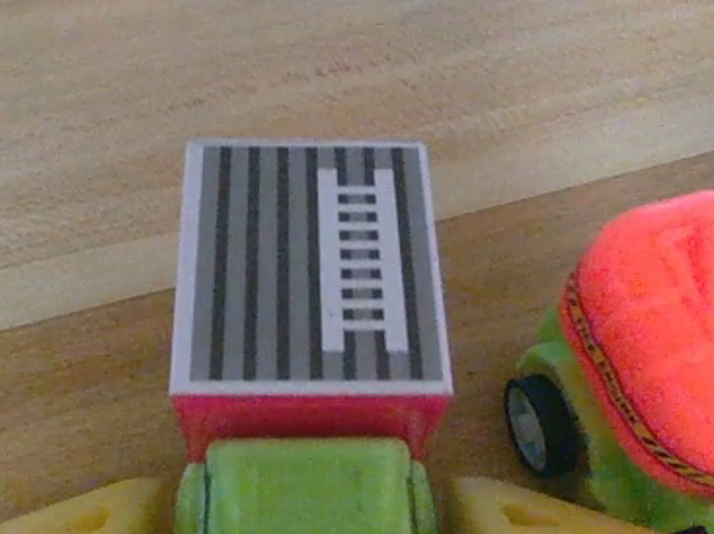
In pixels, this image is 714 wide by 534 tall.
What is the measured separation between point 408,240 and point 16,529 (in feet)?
0.16

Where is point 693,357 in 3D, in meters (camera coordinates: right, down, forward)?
(0.031, 0.008, 0.074)

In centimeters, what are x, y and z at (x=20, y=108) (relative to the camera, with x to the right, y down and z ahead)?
(-5.6, -2.6, 12.2)

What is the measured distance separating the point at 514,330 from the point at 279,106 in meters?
0.05

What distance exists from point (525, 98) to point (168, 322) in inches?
2.78

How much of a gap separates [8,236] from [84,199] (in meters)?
0.01

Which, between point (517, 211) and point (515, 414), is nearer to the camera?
point (515, 414)

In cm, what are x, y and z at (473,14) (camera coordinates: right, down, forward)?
(2.1, -4.6, 14.0)

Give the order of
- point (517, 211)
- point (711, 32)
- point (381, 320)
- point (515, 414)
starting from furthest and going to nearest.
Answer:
point (711, 32)
point (517, 211)
point (515, 414)
point (381, 320)

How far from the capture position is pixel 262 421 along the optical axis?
7.4 cm

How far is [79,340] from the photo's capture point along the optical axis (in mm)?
105

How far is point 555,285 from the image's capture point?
4.53 inches

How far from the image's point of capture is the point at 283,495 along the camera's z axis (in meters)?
0.07

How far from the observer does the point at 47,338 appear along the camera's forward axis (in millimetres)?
105

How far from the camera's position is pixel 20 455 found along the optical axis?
0.320 feet

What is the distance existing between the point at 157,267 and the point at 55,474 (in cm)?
3.2

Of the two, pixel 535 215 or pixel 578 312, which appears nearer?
pixel 578 312

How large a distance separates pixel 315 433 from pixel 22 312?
53 mm

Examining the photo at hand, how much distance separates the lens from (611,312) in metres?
0.08

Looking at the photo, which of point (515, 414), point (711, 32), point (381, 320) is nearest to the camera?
point (381, 320)

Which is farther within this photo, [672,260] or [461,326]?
[461,326]

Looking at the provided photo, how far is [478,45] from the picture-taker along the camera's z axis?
13.7 centimetres

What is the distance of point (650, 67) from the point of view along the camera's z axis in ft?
0.45
